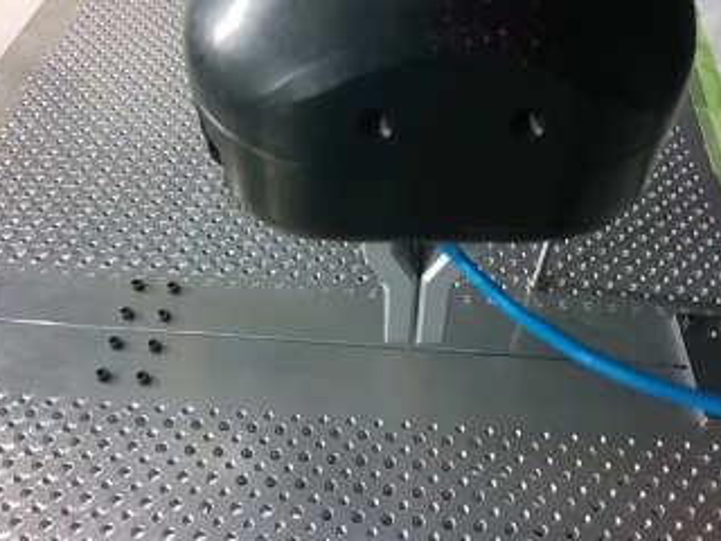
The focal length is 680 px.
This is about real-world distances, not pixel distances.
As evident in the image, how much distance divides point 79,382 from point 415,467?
0.258 metres

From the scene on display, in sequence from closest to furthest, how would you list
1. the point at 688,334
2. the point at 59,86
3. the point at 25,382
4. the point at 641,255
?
the point at 25,382, the point at 688,334, the point at 641,255, the point at 59,86

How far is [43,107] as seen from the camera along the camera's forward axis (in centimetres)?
74.6

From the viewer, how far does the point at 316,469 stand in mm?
471

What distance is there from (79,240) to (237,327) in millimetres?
178

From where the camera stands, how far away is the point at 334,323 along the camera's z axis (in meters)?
0.555

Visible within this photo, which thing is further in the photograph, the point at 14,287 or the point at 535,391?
the point at 14,287

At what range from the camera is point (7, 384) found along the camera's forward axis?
0.511 m

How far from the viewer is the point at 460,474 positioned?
0.467 metres

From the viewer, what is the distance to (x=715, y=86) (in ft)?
2.608

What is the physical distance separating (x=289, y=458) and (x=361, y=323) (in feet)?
0.428

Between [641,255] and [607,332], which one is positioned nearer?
[607,332]

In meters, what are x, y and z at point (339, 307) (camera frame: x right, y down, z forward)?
(-0.018, 0.031, 0.566)

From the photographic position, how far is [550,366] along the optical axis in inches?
20.88

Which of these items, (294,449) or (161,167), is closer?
(294,449)

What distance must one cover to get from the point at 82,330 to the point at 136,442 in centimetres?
11.6

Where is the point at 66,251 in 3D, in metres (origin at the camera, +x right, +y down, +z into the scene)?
(-0.258, -0.017, 0.604)

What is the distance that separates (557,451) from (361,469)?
0.463ft

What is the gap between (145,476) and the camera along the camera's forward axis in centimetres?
46.3

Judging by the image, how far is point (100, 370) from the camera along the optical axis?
1.696 ft

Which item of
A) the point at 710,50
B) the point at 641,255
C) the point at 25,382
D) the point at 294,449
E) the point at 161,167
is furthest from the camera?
the point at 710,50

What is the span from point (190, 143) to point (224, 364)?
283 millimetres

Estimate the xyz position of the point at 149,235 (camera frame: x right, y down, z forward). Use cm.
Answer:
(-18.9, -3.1, 61.9)
